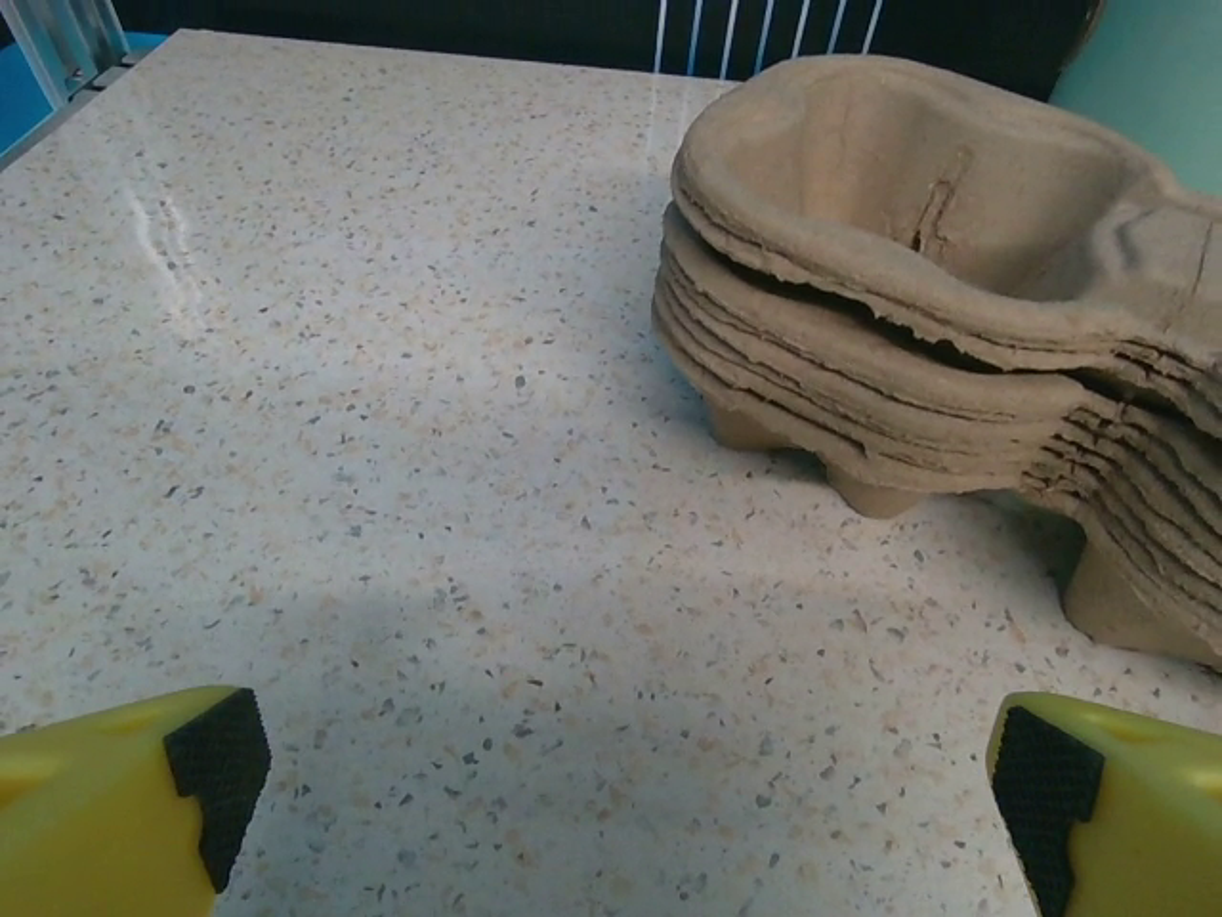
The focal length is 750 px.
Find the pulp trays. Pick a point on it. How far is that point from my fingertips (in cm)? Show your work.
Where the fingertips would meet: pixel (621, 730), depth ≈ 9.3 cm
Pulp trays: pixel (936, 287), depth ≈ 13.4 cm
Forward = object depth − fingertip depth = 13.4 − 9.3 = 4.1 cm
Right of the fingertips ≈ 5.8 cm
Down from the fingertips ≈ -6.5 cm
Straight-line distance = √(forward² + right² + down²) = √(4.1² + 5.8² + (-6.5)²) = 9.6 cm
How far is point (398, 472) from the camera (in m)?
0.207
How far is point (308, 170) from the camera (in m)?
0.310
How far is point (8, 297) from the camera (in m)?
0.246
